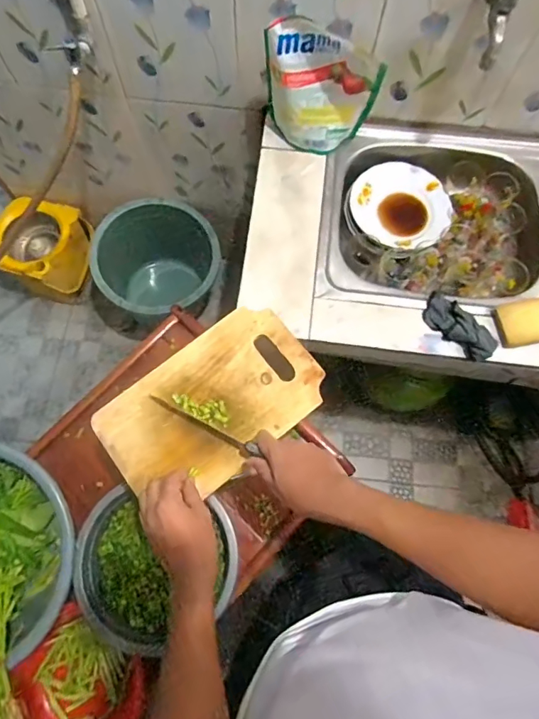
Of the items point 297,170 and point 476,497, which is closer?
point 297,170

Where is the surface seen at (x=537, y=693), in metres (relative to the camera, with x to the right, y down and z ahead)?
(0.148, 0.184, 0.272)

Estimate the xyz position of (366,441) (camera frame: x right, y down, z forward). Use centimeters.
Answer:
(29.3, 24.6, 143.4)

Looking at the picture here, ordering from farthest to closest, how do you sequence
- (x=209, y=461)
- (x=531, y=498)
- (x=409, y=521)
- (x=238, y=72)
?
(x=531, y=498) > (x=238, y=72) > (x=209, y=461) > (x=409, y=521)

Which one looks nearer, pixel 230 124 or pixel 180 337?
pixel 180 337

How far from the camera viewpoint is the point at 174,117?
0.991m

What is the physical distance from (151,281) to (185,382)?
969mm

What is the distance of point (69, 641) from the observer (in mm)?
710

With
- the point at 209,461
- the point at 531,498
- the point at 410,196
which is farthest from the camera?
the point at 531,498

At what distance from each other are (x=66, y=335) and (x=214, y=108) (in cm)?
91.1

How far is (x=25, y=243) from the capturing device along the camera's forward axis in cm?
142.9

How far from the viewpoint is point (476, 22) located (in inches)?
27.96

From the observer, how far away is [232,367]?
2.126 ft

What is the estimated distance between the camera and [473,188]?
92.5 centimetres

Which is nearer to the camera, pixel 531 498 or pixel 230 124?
pixel 230 124

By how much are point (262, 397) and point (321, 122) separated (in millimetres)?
549

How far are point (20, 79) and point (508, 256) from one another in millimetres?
1064

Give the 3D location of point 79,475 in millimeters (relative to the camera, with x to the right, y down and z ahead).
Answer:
(-332, 202, 806)

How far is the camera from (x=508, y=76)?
790 mm

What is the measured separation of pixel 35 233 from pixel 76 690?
1.246 m

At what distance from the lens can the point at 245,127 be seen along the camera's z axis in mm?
1024

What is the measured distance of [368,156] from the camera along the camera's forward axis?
3.110ft

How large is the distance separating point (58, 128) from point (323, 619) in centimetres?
114.4
